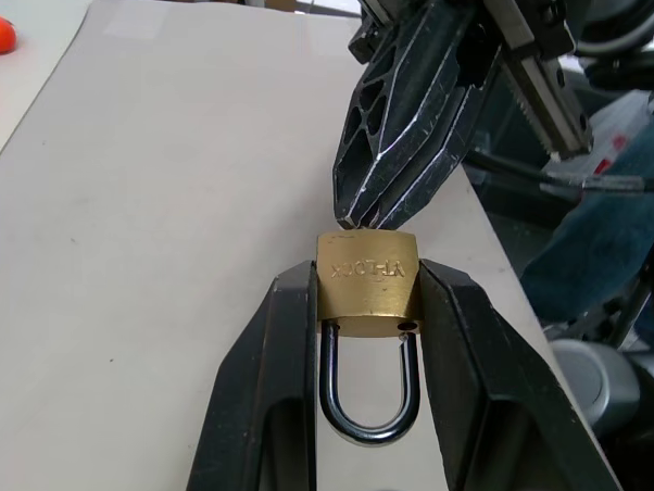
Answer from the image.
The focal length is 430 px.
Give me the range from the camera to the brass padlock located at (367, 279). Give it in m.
0.092 metres.
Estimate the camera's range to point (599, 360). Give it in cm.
37.0 centimetres.
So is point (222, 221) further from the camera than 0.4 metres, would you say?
No.
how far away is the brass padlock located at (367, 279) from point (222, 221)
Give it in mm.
233 millimetres.
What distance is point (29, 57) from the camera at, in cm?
42.9 centimetres.
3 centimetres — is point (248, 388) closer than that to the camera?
No.
